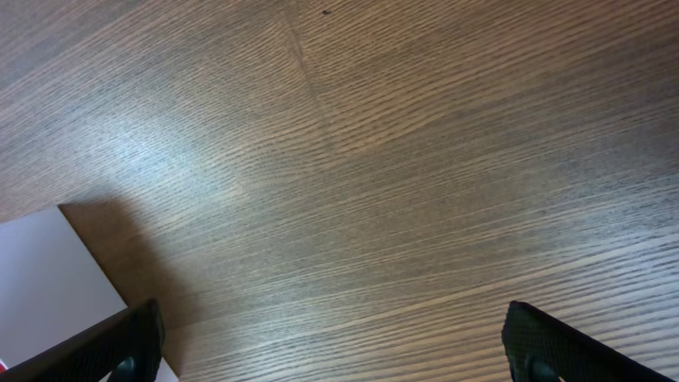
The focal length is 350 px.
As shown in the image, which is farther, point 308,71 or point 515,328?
point 308,71

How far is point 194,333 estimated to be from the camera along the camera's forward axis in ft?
0.981

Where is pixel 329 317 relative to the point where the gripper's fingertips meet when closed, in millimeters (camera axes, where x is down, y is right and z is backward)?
(66, -5, -176)

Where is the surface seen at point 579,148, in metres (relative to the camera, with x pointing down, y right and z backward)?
(-0.026, 0.149, -0.209)

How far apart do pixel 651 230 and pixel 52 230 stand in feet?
1.412

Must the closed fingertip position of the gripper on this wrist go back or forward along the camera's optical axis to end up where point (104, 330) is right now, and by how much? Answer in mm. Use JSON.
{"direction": "back", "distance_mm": 23}

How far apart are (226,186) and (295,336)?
135 mm

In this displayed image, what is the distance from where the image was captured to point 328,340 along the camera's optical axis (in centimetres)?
27.7

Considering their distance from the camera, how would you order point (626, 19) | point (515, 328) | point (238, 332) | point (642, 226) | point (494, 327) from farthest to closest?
point (238, 332) → point (494, 327) → point (642, 226) → point (626, 19) → point (515, 328)

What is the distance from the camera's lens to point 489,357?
256 mm

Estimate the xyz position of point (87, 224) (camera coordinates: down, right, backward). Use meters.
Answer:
(0.029, -0.211, -0.288)

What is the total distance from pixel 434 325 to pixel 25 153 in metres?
0.355

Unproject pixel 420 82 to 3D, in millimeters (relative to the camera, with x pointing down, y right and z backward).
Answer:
(-67, 53, -216)

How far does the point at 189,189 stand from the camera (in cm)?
26.3

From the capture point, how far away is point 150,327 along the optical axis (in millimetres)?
88

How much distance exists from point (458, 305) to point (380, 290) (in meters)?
0.057

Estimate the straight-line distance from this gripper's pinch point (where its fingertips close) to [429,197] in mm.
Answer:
155

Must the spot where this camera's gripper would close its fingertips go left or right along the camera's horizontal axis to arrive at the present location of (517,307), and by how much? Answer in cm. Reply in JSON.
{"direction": "right", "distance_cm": 4.8}

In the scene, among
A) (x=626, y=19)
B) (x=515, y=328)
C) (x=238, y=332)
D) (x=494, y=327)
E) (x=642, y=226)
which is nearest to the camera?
(x=515, y=328)

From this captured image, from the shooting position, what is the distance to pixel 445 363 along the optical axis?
0.264m

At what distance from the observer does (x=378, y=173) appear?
0.770 ft

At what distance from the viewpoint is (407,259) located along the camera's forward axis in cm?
24.7

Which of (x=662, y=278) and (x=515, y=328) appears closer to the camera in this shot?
(x=515, y=328)

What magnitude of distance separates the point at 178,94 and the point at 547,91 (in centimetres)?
24.3

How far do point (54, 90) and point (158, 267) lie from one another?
6.25 inches

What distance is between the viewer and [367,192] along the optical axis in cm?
24.0
